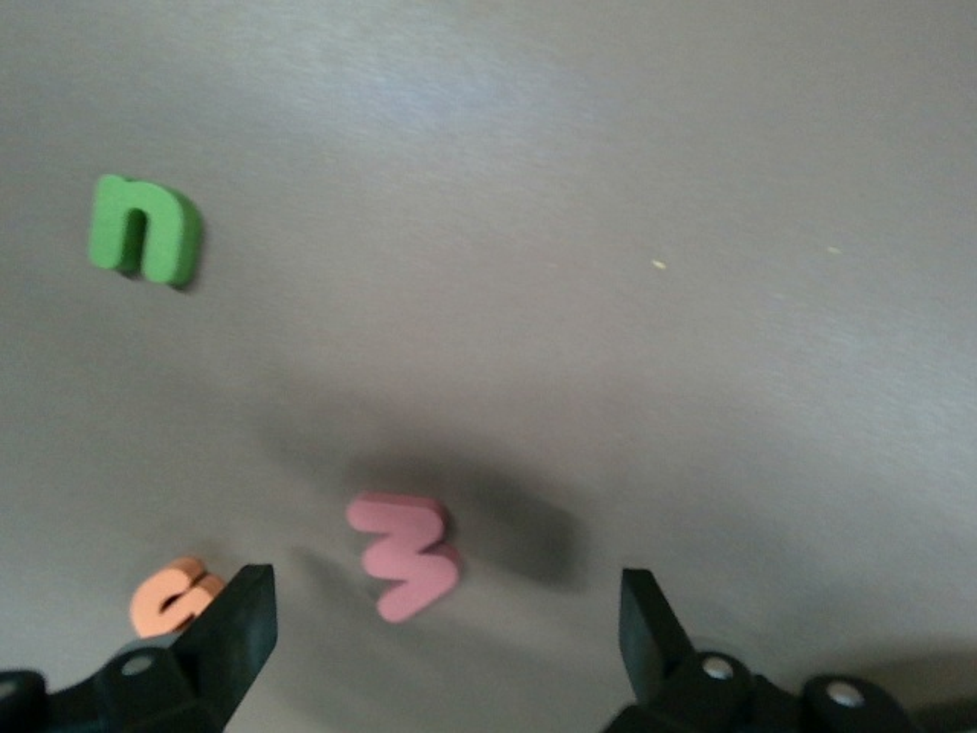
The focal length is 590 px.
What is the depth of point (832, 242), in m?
0.148
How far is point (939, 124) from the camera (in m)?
0.143
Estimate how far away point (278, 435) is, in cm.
16.3
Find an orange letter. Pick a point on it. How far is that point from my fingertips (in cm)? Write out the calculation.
Where the fingertips would meet: at (453, 583), depth ≈ 16.4 cm
Orange letter: at (174, 596), depth ≈ 16.7 cm
Forward = object depth − fingertip depth = 16.7 − 16.4 = 0.3 cm
Right of the fingertips ≈ -7.9 cm
Down from the fingertips ≈ 0.5 cm
Distance = √(forward² + right² + down²) = √(0.3² + (-7.9)² + 0.5²) = 7.9 cm
